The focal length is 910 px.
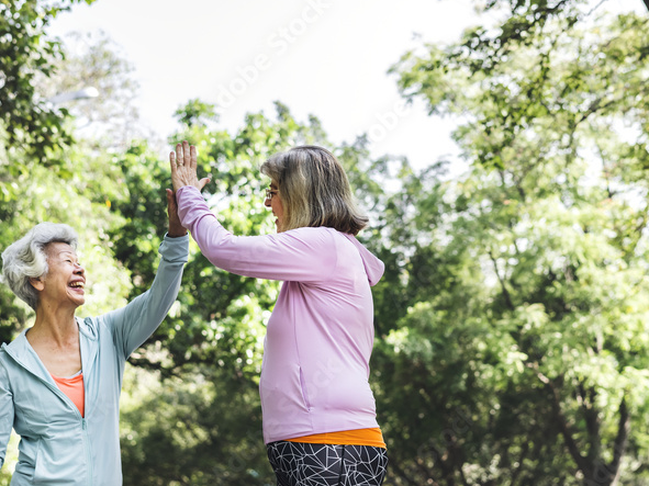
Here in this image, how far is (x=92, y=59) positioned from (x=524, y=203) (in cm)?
1027

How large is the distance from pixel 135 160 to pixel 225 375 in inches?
216

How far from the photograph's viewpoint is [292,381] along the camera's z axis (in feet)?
9.06

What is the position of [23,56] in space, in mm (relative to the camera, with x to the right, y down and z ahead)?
(-2748, -1705, 8266)

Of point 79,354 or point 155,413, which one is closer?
point 79,354

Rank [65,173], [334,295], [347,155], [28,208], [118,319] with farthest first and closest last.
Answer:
[347,155]
[28,208]
[65,173]
[118,319]
[334,295]

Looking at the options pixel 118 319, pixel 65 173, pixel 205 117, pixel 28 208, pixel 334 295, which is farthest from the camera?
pixel 205 117

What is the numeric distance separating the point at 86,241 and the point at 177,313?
2.14 m

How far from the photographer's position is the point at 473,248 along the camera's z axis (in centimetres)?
1994

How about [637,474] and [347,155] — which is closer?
[347,155]

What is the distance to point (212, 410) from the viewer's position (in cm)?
2498

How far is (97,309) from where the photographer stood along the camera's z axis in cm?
1303

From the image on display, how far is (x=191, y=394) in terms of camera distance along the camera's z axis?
25621 millimetres

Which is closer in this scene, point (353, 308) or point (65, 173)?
point (353, 308)

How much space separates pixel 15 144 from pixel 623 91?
282 inches

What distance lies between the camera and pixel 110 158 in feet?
55.9

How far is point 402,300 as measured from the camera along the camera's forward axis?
70.1 feet

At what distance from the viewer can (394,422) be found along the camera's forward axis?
21.7 metres

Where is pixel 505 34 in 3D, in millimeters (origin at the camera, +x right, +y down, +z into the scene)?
(1861, -2143, 9269)

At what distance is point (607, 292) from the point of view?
1837cm

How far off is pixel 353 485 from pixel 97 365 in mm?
1088

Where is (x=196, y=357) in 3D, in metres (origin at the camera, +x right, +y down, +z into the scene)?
(-2.36, 2.10, 16.66)

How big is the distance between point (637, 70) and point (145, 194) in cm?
944
